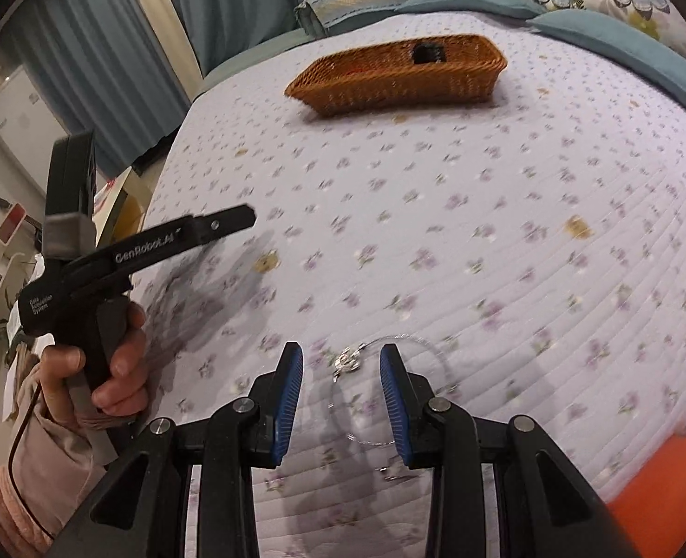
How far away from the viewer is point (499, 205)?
0.18 metres

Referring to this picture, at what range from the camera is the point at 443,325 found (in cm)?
14.2

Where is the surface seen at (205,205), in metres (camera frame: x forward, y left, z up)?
(0.296, 0.159, 0.085)

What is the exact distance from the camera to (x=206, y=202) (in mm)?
298

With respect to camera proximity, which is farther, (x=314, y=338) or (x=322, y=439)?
(x=314, y=338)

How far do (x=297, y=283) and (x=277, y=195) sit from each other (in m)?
0.12

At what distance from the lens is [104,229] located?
2.064ft

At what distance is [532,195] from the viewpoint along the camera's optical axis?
17.4 cm

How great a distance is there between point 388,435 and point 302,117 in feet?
1.32

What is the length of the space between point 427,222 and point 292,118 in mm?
305

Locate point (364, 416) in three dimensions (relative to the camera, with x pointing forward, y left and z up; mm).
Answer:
(128, -10, -67)

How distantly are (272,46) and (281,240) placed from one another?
1.74 m

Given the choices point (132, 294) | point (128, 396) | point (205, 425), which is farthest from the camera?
point (132, 294)

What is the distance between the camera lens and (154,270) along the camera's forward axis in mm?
259

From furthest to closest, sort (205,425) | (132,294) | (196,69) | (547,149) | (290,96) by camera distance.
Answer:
1. (196,69)
2. (290,96)
3. (132,294)
4. (547,149)
5. (205,425)

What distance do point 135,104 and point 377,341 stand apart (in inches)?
100.50

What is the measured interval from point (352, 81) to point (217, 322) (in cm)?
29.1

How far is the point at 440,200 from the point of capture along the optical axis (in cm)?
20.0

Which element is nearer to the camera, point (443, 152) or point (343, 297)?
point (343, 297)

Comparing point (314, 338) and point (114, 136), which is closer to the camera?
point (314, 338)

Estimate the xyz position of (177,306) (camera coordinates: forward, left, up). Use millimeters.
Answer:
(214, 142, -23)

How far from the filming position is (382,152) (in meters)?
0.26

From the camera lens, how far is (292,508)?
108 millimetres
